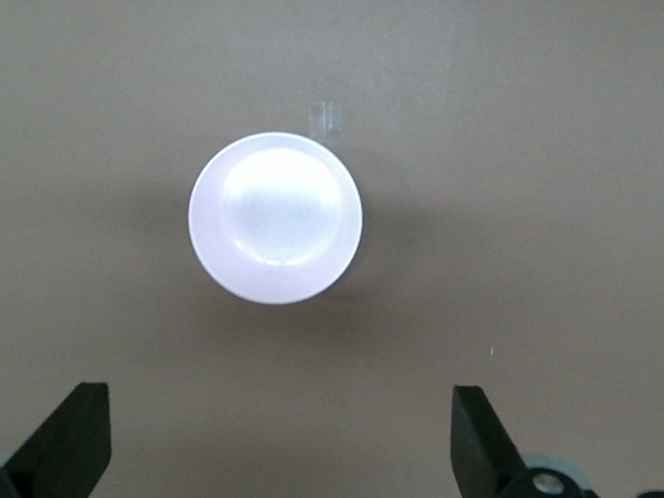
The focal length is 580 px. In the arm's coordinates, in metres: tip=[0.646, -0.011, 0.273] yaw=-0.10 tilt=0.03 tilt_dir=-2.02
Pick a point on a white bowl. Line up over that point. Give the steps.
White bowl: at (276, 202)
Spot straight below the gripper: (310, 215)
Offset right in the picture ~ -0.025 m
Offset up in the picture ~ 0.011 m
Picture right, in the arm's axes = (cos(yaw), sin(yaw)) = (cos(-0.10), sin(-0.10)) = (0.995, -0.100)
Picture up, in the arm's axes = (-sin(yaw), cos(yaw)) = (0.100, 0.995)
Move = offset right * picture right + offset up * picture up = -0.025 * (0.995, -0.100) + 0.011 * (0.100, 0.995) = (-0.024, 0.013) m
Goal = tip + move = (0.646, -0.011) + (-0.024, 0.013) = (0.622, 0.002) m
Length of the move = sqrt((-0.024)**2 + 0.013**2) = 0.027 m
Lined up already (within 0.02 m)? 0.027 >= 0.02, so no
